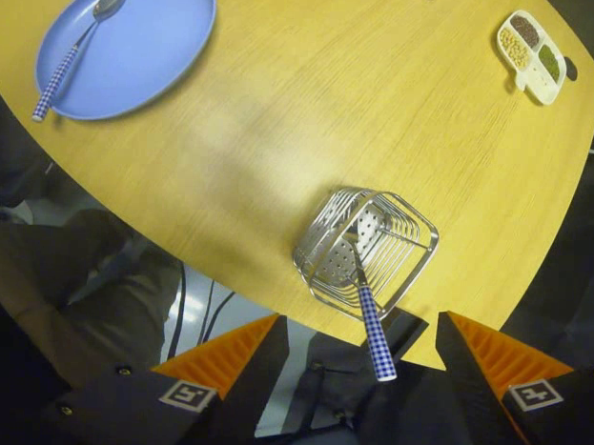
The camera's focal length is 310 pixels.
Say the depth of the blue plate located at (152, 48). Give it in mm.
around 244 millimeters
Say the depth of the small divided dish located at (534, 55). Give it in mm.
around 297 millimeters
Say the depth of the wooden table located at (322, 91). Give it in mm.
around 288 millimeters
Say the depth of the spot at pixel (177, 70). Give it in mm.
around 248 millimeters
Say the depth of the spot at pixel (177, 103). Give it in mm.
around 270 millimeters
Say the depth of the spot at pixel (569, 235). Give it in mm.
around 476 millimeters
